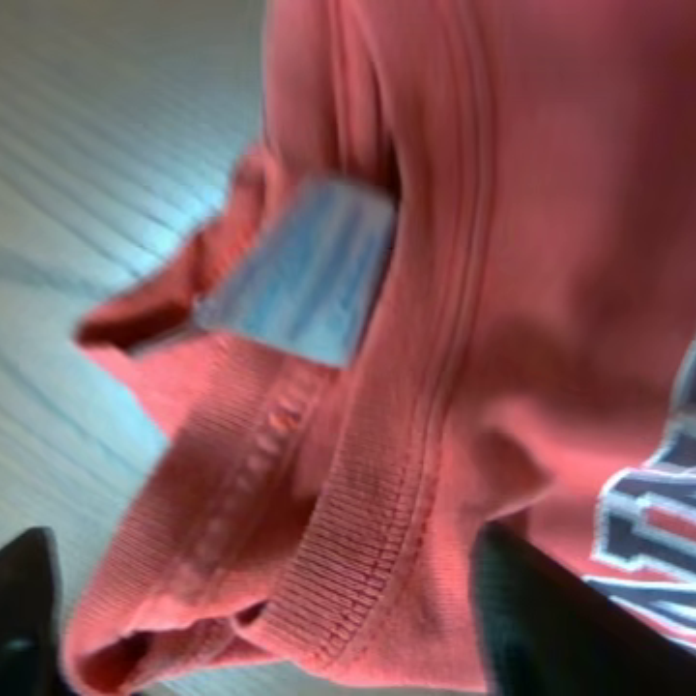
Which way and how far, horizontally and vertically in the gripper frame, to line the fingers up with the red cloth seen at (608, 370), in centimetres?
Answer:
6.2 cm to the right, then 2.1 cm up
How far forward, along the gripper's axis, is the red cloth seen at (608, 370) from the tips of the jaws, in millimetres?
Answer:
28 mm
